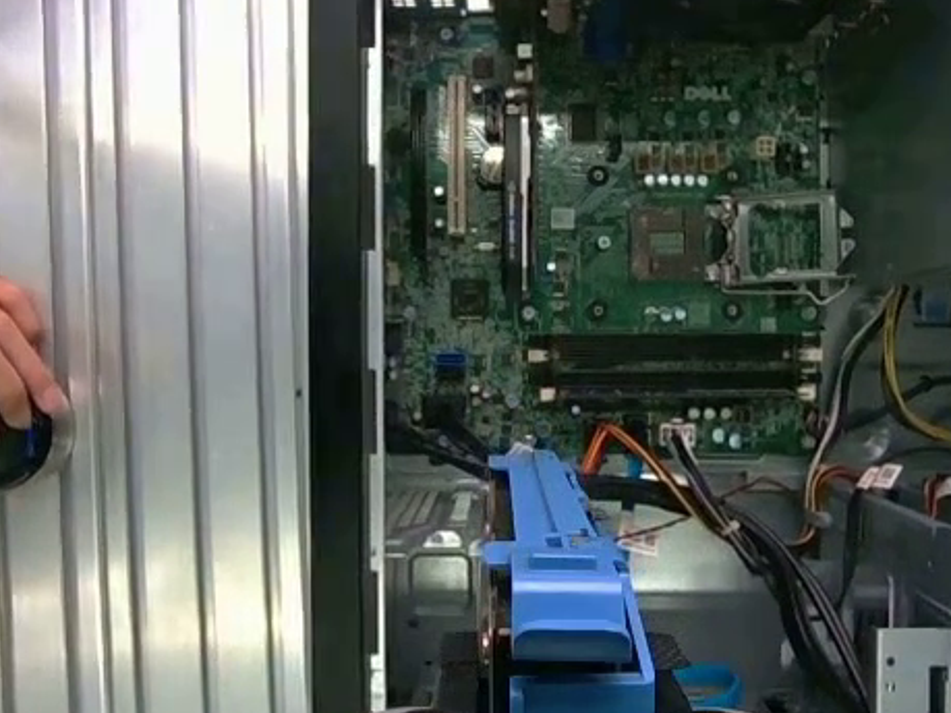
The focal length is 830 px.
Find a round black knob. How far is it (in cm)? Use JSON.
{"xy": [19, 454], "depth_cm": 44.2}
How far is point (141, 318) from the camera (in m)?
0.478
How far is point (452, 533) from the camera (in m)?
0.319
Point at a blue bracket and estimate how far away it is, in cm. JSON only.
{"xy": [581, 678], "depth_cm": 12.2}
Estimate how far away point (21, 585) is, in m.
0.479
